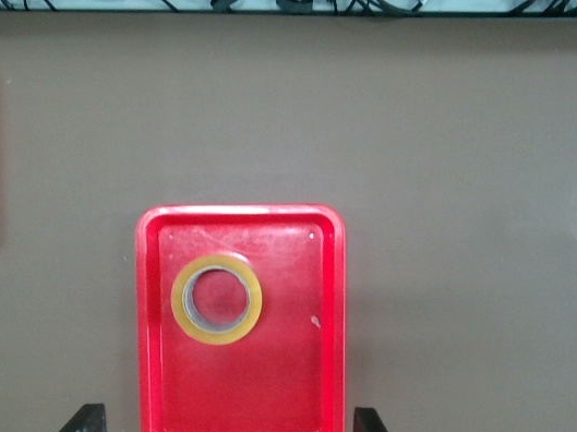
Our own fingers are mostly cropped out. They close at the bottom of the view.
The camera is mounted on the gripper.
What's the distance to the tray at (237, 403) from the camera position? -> 57.2 cm
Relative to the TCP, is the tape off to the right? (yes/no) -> No
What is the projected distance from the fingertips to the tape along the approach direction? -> 40.1 cm
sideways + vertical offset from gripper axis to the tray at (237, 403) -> 1.8 cm to the left, then 17.6 cm down
